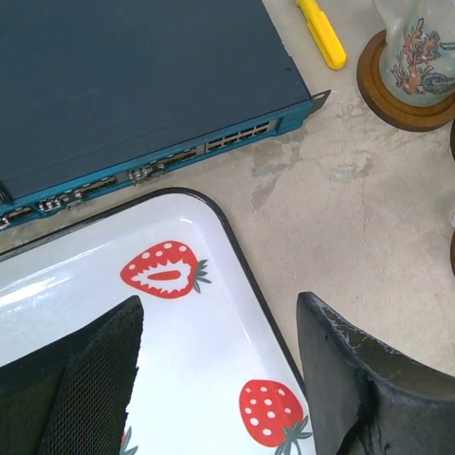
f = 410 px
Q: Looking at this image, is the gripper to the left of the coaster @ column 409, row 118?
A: yes
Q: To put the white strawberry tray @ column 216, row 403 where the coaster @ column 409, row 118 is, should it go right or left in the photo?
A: right
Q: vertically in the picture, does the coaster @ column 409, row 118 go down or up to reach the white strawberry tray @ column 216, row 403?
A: down
